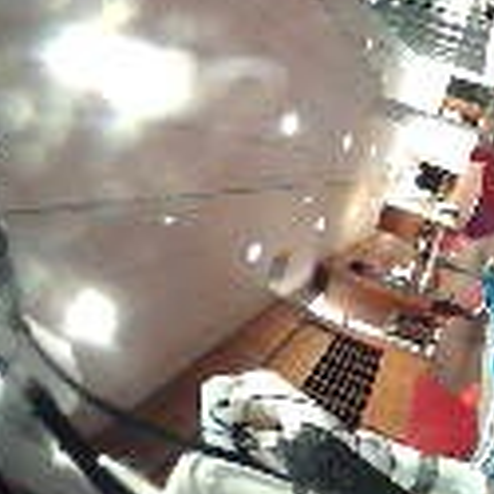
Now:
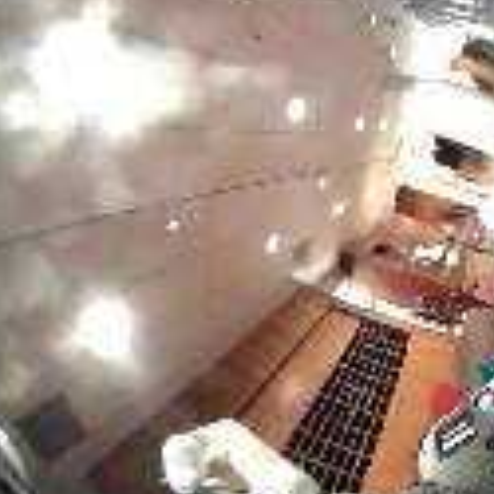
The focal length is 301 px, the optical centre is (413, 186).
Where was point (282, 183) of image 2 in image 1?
[268, 194]
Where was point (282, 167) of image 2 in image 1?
[270, 178]
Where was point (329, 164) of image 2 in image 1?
[315, 179]
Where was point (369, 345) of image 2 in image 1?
[341, 360]
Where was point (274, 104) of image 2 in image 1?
[268, 116]
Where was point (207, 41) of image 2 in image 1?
[210, 46]
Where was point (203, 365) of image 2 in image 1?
[176, 368]
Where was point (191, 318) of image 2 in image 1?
[171, 317]
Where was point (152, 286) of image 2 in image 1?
[137, 281]
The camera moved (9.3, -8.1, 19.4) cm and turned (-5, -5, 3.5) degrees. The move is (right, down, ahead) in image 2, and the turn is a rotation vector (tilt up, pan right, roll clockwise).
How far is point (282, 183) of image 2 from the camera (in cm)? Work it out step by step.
Same point in image 1: (268, 194)
Lens distortion: too large to triangulate
Depth by eye ≈ 331.1 cm
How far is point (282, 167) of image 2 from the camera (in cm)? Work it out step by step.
Same point in image 1: (270, 178)
Lens distortion: too large to triangulate
Depth by eye ≈ 324.8 cm
